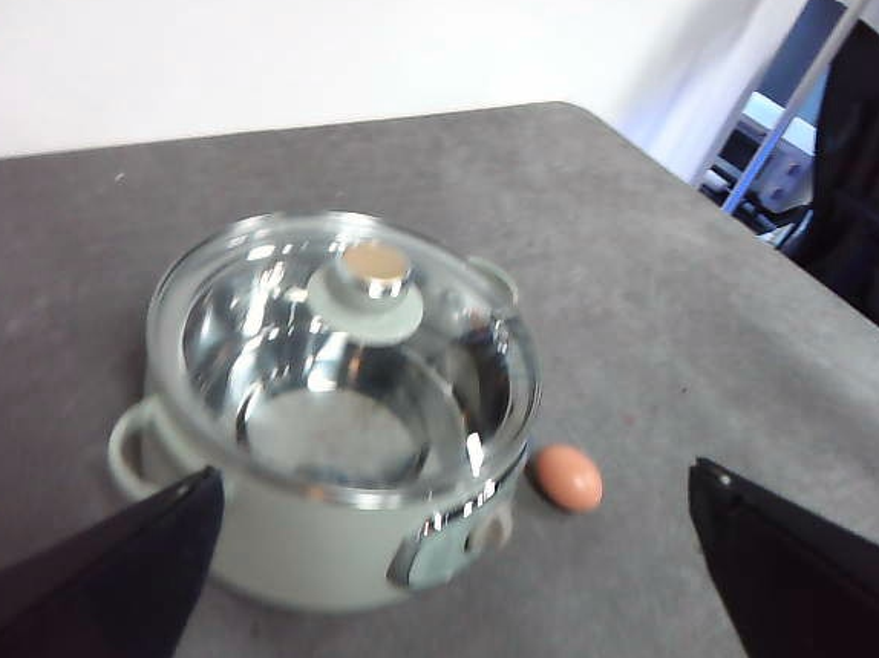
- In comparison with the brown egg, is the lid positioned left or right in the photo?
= left
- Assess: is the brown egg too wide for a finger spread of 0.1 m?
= nope
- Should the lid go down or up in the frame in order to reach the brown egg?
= down
